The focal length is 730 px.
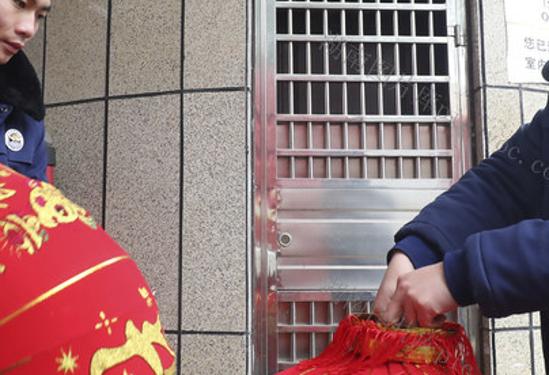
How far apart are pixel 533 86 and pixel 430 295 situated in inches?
94.8

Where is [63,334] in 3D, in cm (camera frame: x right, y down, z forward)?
(-28, 19, 92)

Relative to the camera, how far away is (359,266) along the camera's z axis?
325cm

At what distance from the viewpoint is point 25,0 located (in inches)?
71.0

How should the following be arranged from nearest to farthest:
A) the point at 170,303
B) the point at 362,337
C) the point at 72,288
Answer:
the point at 72,288 < the point at 362,337 < the point at 170,303

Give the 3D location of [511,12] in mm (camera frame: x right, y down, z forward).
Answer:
(1041, -780, 3508)

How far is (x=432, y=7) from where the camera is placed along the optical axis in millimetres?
3483

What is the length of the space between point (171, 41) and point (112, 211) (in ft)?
2.72

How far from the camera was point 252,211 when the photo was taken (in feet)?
10.5

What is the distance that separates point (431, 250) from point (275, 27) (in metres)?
1.96

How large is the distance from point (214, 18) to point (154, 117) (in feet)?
1.71

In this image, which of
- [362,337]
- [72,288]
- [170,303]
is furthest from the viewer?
[170,303]

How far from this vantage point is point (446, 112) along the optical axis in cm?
347

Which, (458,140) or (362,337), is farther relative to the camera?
(458,140)

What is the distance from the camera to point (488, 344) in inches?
130

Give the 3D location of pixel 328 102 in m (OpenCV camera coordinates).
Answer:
(0.23, -0.38, 3.37)

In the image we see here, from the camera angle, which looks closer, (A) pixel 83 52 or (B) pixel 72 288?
(B) pixel 72 288

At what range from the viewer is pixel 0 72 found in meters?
1.83

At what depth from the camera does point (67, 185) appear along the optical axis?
3405mm

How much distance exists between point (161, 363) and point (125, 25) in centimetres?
262

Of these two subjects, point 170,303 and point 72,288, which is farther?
point 170,303

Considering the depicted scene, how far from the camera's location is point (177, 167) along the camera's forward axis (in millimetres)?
3250

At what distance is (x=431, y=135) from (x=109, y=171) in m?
1.48
